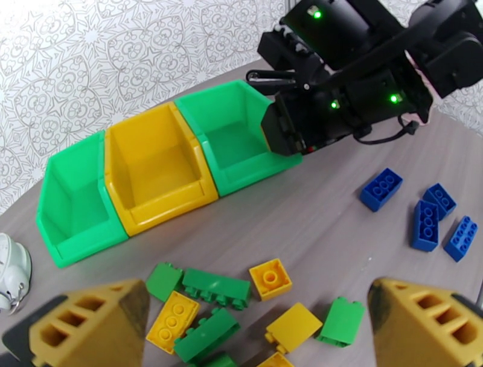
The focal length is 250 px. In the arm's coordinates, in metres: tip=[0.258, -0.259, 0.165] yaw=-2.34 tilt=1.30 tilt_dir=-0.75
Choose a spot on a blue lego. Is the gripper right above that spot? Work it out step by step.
Blue lego: pixel (380, 190)
Going straight down, the gripper lands at: (264, 347)
Offset right in the image: about 0.156 m
Offset up in the image: about 0.172 m
Image right, in the arm's axes = (cos(yaw), sin(yaw)) = (cos(-2.34), sin(-2.34)) = (-0.696, -0.718)
Image up, in the arm's axes = (-sin(yaw), cos(yaw)) = (0.718, -0.696)
Move = offset right * image right + offset up * image up = 0.156 * (-0.696, -0.718) + 0.172 * (0.718, -0.696) = (0.015, -0.232) m
New position = tip + move = (0.258, -0.259) + (0.015, -0.232) = (0.273, -0.491) m
Length of the move = sqrt(0.015^2 + (-0.232)^2) = 0.232 m
Lined up (within 0.02 m)? 0.232 >= 0.02, so no
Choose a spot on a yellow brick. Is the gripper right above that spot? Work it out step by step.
Yellow brick: pixel (178, 312)
Going straight down, the gripper lands at: (264, 347)
Offset right in the image: about -0.086 m
Offset up in the image: about 0.031 m
Image right, in the arm's axes = (cos(yaw), sin(yaw)) = (cos(-2.34), sin(-2.34)) = (-0.696, -0.718)
Image up, in the arm's axes = (-sin(yaw), cos(yaw)) = (0.718, -0.696)
Move = offset right * image right + offset up * image up = -0.086 * (-0.696, -0.718) + 0.031 * (0.718, -0.696) = (0.082, 0.040) m
New position = tip + move = (0.258, -0.259) + (0.082, 0.040) = (0.340, -0.219) m
Length of the move = sqrt(0.082^2 + 0.040^2) = 0.091 m
Lined up (within 0.02 m)? 0.091 >= 0.02, so no
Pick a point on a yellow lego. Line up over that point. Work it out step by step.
Yellow lego: pixel (297, 324)
Going straight down, the gripper lands at: (264, 347)
Offset right in the image: about 0.029 m
Offset up in the image: about 0.016 m
Image right, in the arm's axes = (cos(yaw), sin(yaw)) = (cos(-2.34), sin(-2.34)) = (-0.696, -0.718)
Image up, in the arm's axes = (-sin(yaw), cos(yaw)) = (0.718, -0.696)
Move = offset right * image right + offset up * image up = 0.029 * (-0.696, -0.718) + 0.016 * (0.718, -0.696) = (-0.009, -0.032) m
New position = tip + move = (0.258, -0.259) + (-0.009, -0.032) = (0.249, -0.291) m
Length of the move = sqrt((-0.009)^2 + (-0.032)^2) = 0.033 m
Lined up before the move (within 0.02 m)? 0.033 >= 0.02, so no
